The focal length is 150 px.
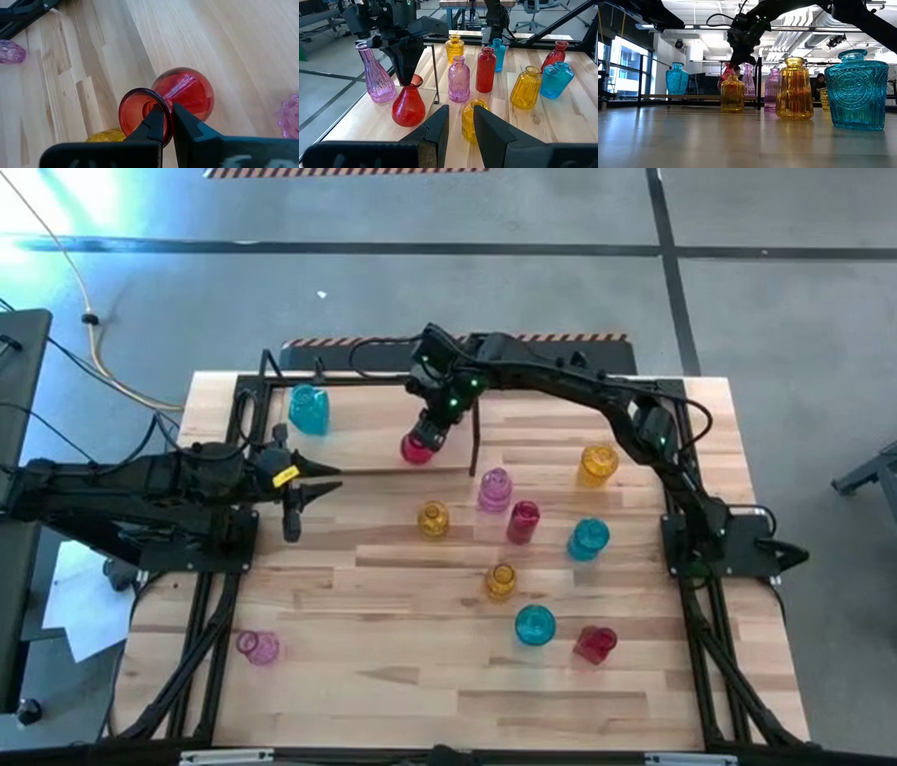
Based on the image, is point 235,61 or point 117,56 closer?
point 235,61

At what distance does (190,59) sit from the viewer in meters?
0.208

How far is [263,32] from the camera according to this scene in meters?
0.180

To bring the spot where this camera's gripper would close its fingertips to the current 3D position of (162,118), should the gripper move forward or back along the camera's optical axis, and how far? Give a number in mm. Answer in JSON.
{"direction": "back", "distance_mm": 29}

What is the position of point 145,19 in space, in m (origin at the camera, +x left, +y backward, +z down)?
(0.012, -0.240, -0.102)

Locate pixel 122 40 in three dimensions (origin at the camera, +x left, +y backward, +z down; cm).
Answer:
(6.1, -30.3, -8.7)

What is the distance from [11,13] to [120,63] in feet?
1.090

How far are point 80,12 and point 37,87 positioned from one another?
0.216m

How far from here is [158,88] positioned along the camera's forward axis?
133mm

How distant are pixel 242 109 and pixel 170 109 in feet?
0.419

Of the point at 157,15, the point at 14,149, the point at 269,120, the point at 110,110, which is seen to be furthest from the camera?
the point at 14,149

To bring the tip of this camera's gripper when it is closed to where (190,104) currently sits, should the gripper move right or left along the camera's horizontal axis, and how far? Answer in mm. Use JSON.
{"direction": "right", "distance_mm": 22}

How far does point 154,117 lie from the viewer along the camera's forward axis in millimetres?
81

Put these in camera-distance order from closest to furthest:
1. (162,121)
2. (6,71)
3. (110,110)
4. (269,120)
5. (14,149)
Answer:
(162,121) → (269,120) → (110,110) → (14,149) → (6,71)

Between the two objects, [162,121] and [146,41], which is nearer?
[162,121]

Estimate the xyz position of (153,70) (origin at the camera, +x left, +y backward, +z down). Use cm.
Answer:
(-0.2, -22.5, -1.9)

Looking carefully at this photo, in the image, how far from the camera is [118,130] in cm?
25.4

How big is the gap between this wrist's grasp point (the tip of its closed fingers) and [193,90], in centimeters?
4.0

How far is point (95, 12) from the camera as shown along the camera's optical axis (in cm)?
33.7

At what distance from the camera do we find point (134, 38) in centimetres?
29.3

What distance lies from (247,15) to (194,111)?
149 mm

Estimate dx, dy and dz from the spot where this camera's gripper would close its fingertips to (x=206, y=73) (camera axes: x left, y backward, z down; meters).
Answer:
(-0.060, -0.089, -0.031)

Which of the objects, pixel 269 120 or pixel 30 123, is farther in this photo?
pixel 30 123

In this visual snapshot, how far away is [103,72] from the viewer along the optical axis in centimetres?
31.1

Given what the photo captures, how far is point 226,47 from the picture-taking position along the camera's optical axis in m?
0.193

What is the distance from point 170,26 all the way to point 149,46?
0.043m

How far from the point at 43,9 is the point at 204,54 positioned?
42.4 centimetres
